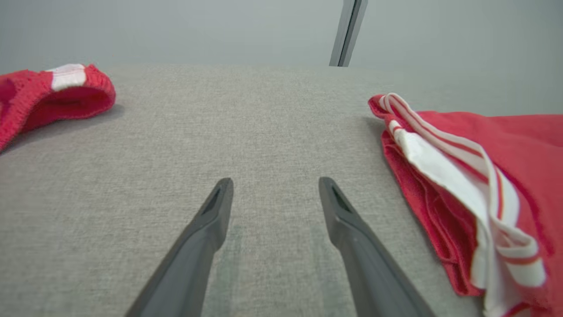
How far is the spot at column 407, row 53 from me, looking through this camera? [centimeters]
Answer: 64.6
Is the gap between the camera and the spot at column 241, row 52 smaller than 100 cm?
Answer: Yes.
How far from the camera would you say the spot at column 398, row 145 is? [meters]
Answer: 0.170
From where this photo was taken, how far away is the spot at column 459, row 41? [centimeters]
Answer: 62.9
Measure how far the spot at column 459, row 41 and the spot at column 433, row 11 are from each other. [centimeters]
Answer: 14.6
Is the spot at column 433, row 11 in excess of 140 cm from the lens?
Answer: No.
